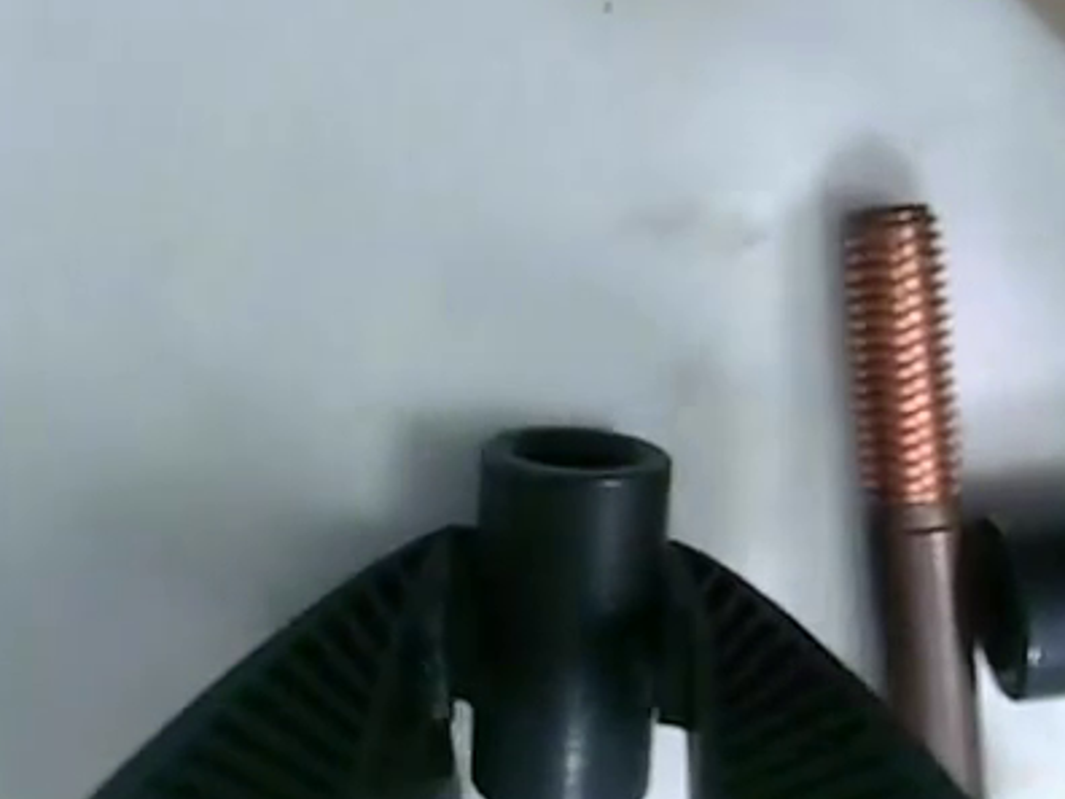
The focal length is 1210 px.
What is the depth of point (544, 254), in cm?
11.3
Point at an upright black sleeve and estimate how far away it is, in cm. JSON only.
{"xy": [571, 663], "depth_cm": 11.4}
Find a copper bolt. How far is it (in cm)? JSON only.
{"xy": [907, 447], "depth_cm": 11.1}
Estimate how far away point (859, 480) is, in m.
0.119
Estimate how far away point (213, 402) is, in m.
0.115
